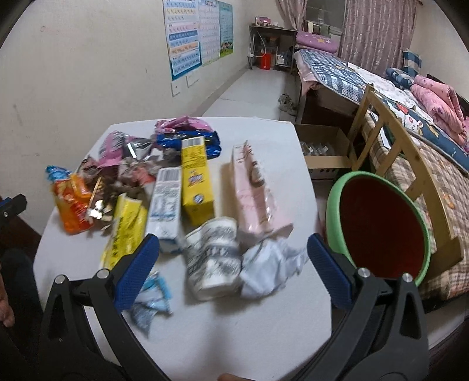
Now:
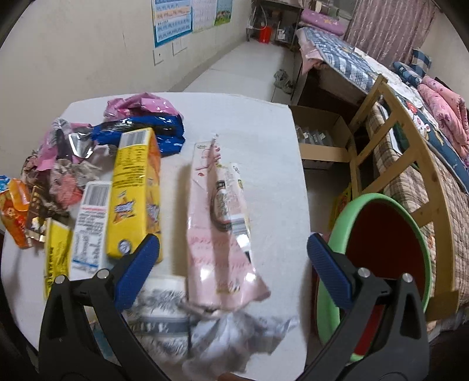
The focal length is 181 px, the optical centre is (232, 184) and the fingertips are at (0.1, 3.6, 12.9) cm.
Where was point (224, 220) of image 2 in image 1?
[259, 180]
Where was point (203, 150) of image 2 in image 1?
[239, 149]
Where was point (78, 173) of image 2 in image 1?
[147, 166]
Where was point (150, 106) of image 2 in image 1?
[195, 124]
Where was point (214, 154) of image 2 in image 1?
[247, 149]
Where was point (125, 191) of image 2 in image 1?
[194, 169]
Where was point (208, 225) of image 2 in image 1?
[249, 187]
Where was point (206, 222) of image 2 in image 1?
[248, 185]
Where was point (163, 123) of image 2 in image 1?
[205, 136]
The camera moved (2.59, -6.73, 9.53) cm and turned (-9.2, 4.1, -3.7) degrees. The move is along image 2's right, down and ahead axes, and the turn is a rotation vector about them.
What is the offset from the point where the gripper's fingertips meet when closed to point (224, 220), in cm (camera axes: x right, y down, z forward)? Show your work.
Same point in image 1: (259, 180)
Lens distortion: small
Without the rotation = (259, 180) rotated by (9.2, -4.1, 3.7) degrees = (247, 152)
Parallax in y = 152 - 220 = -68 px
Pixels from centre = 152 - 184 = -32 px
Depth = (focal length · move down - pixels from centre · move ahead) / parallax = (181 · (-6.73) - (-32) · 9.53) / (-68) = (-1218.13 - (-304.96)) / (-68) = -913.17 / (-68) = 13.4 cm
Right of the camera = (x - centre x) · depth / focal length = (224 - 232) · 13.4 / 181 = -0.6 cm
Down from the camera = (y - centre y) · depth / focal length = (220 - 184) · 13.4 / 181 = 2.7 cm
From the fingertips = (right, down, depth) - fingertips = (-0.6, 2.7, 13.4) - (0.1, 3.6, 12.9) = (-0.7, -0.9, 0.5) cm
Between the fingers? maybe
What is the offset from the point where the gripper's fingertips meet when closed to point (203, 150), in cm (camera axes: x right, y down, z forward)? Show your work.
Same point in image 1: (239, 149)
Lens distortion: small
Without the rotation = (239, 149) rotated by (9.2, -4.1, 3.7) degrees = (229, 118)
Parallax in y = 118 - 150 = -32 px
Pixels from centre = 118 - 184 = -66 px
Depth = (focal length · move down - pixels from centre · move ahead) / parallax = (181 · (-6.73) - (-66) · 9.53) / (-32) = (-1218.13 - (-628.98)) / (-32) = -589.15 / (-32) = 18.4 cm
Right of the camera = (x - centre x) · depth / focal length = (203 - 232) · 18.4 / 181 = -2.9 cm
Down from the camera = (y - centre y) · depth / focal length = (150 - 184) · 18.4 / 181 = -3.5 cm
From the fingertips = (right, down, depth) - fingertips = (-2.9, -3.5, 18.4) - (0.1, 3.6, 12.9) = (-3.0, -7.1, 5.5) cm
Between the fingers? no
